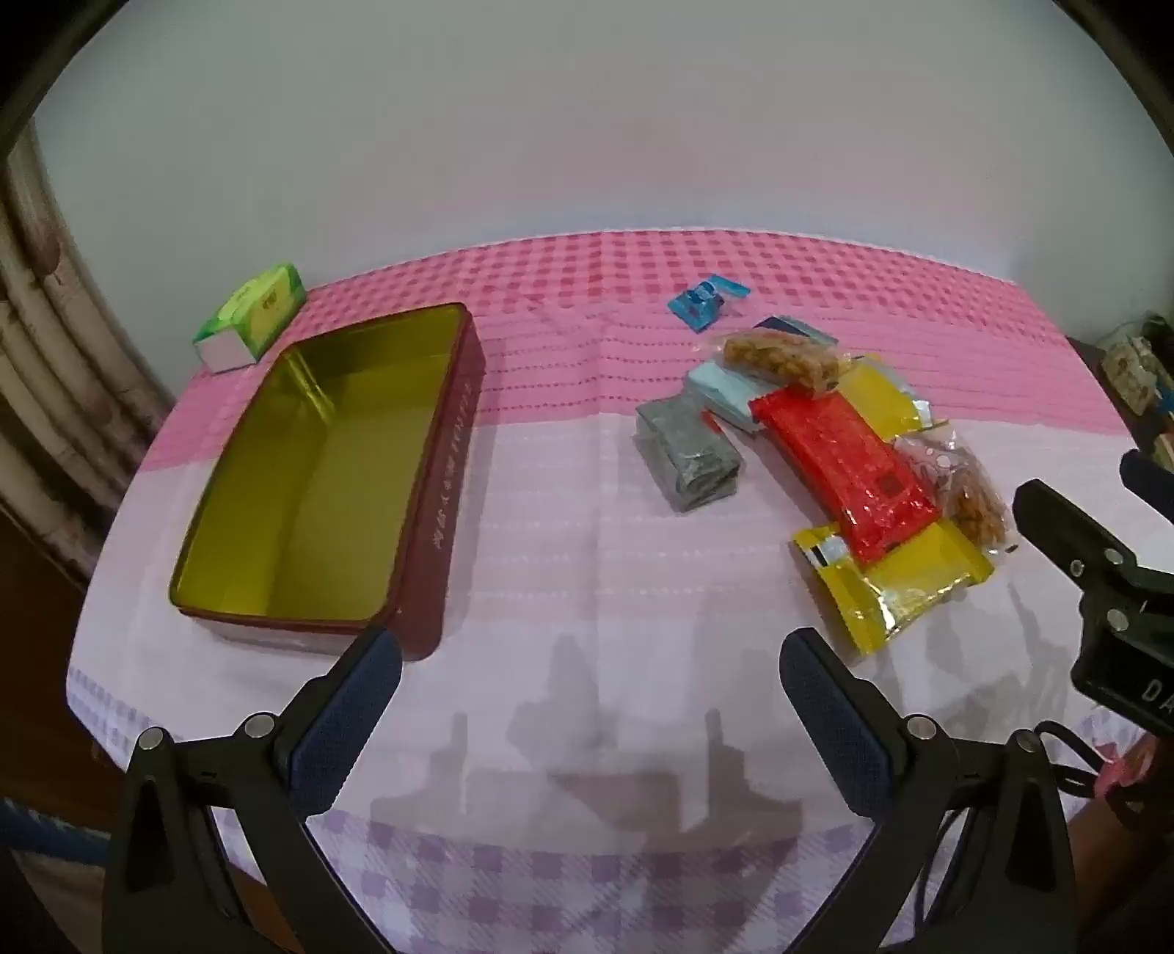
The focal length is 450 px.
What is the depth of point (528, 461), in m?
0.268
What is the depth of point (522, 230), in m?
0.454
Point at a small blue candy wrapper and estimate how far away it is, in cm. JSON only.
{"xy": [698, 306], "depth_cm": 32.0}
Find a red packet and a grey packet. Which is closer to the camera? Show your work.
Red packet: at (866, 485), depth ≈ 19.7 cm
Grey packet: at (695, 465), depth ≈ 22.1 cm
Compare the depths: 19.7 < 22.1
Answer: red packet
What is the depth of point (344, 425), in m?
0.306
